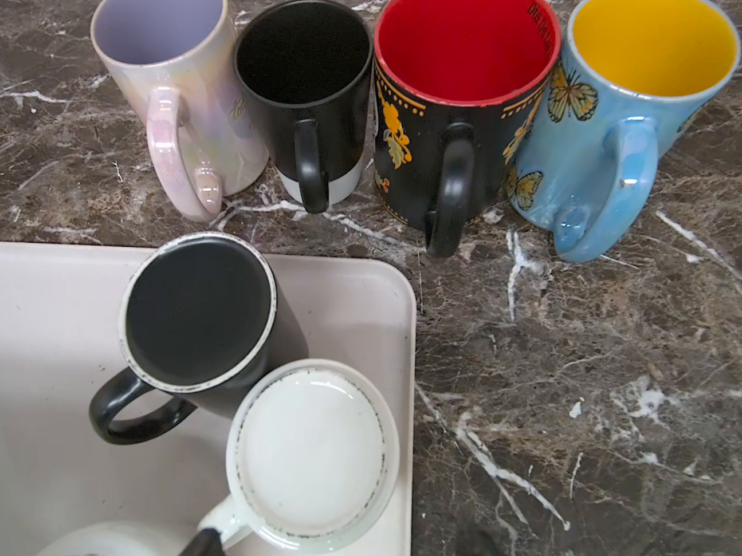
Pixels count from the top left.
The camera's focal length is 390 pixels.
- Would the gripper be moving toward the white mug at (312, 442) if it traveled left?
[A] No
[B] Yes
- B
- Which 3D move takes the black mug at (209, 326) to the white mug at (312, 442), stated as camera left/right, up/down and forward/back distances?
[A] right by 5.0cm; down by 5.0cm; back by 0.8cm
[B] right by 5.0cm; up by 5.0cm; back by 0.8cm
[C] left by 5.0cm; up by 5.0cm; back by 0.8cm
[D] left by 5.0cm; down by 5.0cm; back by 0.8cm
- A
